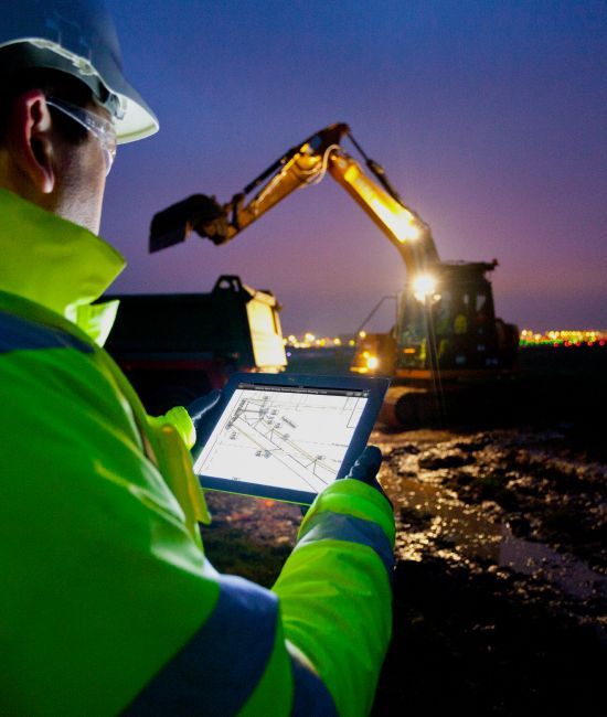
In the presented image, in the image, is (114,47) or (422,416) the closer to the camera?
(114,47)

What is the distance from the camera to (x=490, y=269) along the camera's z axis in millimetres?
11898

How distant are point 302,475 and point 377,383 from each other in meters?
0.43

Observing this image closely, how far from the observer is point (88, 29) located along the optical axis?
3.83ft

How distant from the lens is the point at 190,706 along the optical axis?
58 cm

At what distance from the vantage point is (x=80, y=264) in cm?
80

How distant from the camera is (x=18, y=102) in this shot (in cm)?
96

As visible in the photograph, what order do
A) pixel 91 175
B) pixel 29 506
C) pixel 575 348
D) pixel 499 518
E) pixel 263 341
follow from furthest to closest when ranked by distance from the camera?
pixel 575 348, pixel 263 341, pixel 499 518, pixel 91 175, pixel 29 506

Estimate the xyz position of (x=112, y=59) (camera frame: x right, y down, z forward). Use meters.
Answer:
(-0.49, -0.77, 1.25)

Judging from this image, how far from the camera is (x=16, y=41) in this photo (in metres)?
0.99

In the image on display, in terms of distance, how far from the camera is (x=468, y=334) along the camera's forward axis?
11766 mm

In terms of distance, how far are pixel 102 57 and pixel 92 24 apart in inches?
3.0

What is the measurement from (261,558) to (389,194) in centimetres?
953

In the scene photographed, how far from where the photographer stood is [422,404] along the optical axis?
11.0 m

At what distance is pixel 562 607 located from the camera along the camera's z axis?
337 cm

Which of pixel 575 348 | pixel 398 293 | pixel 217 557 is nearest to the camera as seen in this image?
pixel 217 557

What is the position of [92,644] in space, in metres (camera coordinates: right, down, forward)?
(-0.23, 0.31, 0.52)

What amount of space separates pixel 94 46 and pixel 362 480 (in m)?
1.26

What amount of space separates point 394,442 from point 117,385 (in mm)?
8869

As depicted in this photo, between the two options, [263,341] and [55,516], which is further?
[263,341]

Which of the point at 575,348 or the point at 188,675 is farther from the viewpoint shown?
the point at 575,348

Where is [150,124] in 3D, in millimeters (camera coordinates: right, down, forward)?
(-580, -890, 1851)

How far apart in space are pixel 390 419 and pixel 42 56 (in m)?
10.4
